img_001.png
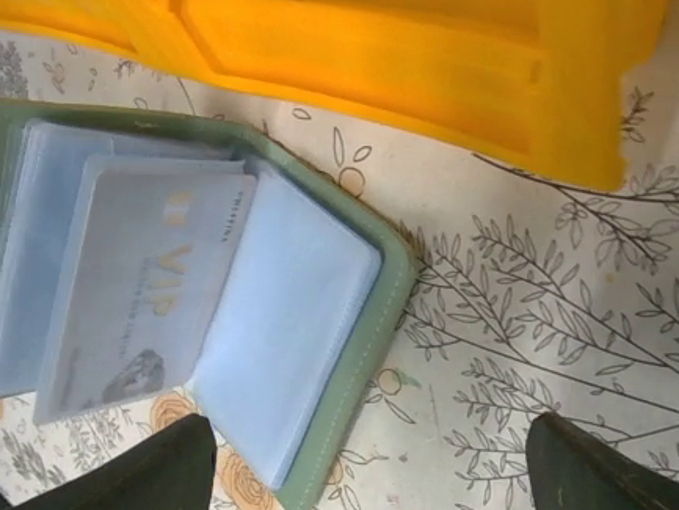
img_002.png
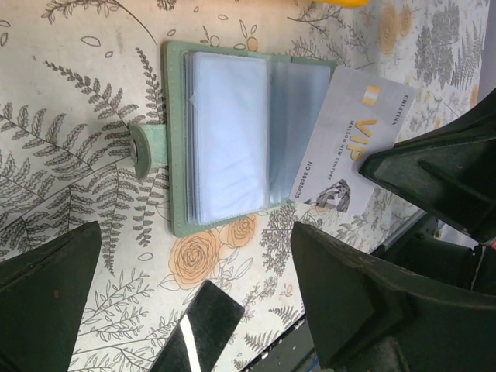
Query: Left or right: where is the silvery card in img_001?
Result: left
